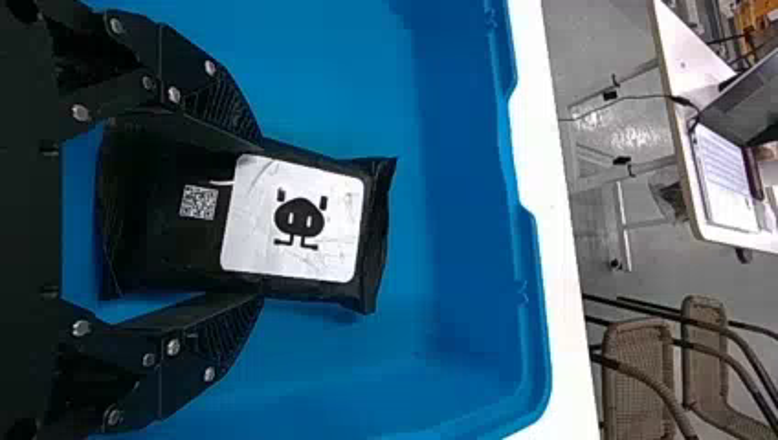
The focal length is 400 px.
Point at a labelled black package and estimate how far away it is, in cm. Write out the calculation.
Position in the image: (233, 215)
Opposite edges: (98, 204), (387, 221)
Apparent size = sqrt((387 - 98)^2 + (221 - 204)^2) = 289 px
True size: about 13.2 cm
Distance from the camera = focal length * true size / apparent size = 400 * 13.2 / 289 = 18.3 cm
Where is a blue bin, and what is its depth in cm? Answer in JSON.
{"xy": [373, 77], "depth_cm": 28.5}
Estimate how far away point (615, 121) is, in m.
2.416
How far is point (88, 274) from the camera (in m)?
0.168
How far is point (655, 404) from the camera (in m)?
1.202
